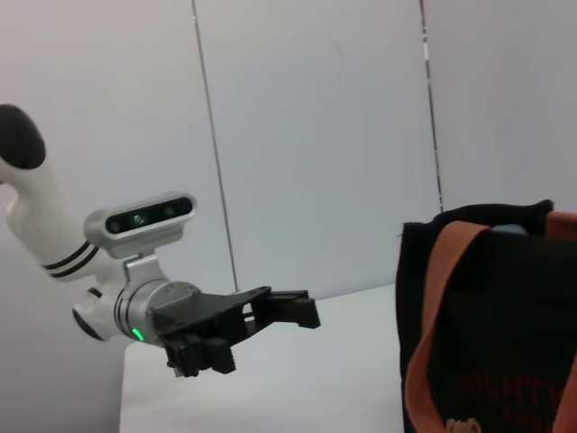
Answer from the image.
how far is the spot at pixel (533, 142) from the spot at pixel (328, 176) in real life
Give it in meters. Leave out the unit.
0.329
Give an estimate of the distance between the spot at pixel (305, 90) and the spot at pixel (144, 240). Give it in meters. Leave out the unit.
0.504
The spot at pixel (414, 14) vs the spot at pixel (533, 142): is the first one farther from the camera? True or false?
true
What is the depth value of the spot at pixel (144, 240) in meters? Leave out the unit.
0.509
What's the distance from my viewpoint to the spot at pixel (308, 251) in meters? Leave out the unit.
0.953
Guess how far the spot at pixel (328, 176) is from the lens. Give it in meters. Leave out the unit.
0.951
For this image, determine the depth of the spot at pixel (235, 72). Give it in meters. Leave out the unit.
0.890
